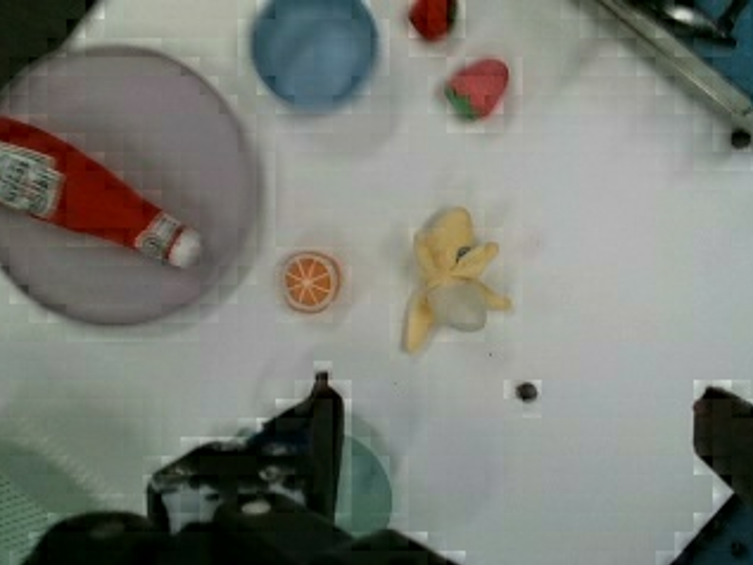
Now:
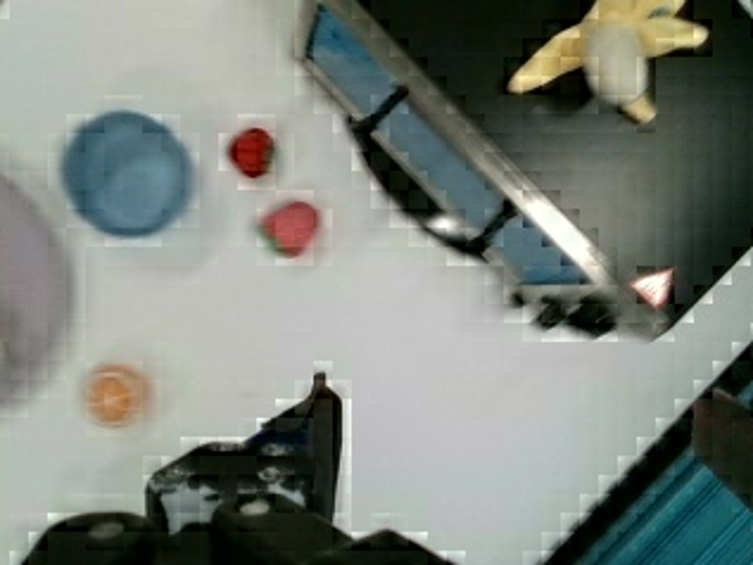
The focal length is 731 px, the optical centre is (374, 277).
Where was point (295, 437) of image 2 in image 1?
on the gripper
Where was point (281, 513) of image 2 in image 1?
on the gripper
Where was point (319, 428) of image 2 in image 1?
on the gripper
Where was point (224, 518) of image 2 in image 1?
on the gripper
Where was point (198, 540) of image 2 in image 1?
on the gripper
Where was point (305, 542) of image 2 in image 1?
on the gripper
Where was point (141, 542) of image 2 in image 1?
on the gripper
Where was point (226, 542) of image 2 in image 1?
on the gripper
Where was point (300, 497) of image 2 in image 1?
on the gripper
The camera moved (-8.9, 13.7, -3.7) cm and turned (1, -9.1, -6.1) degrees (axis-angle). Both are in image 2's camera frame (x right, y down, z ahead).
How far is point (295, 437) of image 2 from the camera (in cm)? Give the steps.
Same point in image 1: it moves with the camera, so can't triangulate
Estimated depth ≈ 12.8 cm
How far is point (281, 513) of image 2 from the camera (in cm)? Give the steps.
Same point in image 1: it moves with the camera, so can't triangulate
Estimated depth ≈ 10.0 cm
